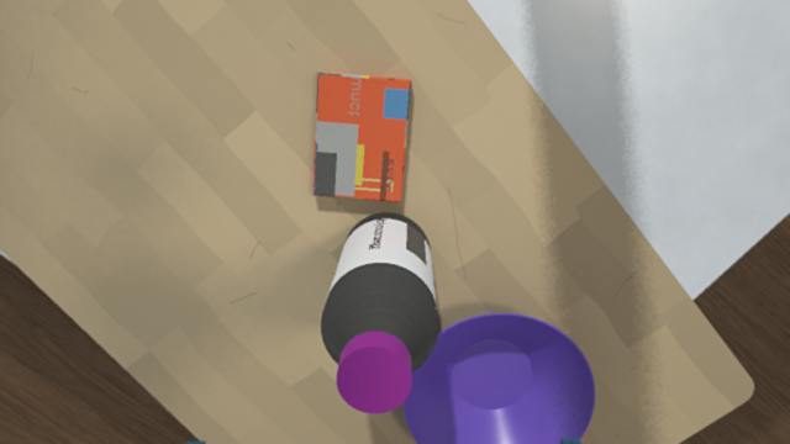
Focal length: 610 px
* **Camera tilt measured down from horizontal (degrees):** 74°
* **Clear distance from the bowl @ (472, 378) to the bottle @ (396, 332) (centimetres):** 2.2 centimeters
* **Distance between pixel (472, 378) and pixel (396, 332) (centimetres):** 16.9 centimeters
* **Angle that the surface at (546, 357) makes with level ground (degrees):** 41°
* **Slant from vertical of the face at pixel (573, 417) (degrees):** 43°
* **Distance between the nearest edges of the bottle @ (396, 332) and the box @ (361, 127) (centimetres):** 0.9 centimeters
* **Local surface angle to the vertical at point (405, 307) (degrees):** 26°
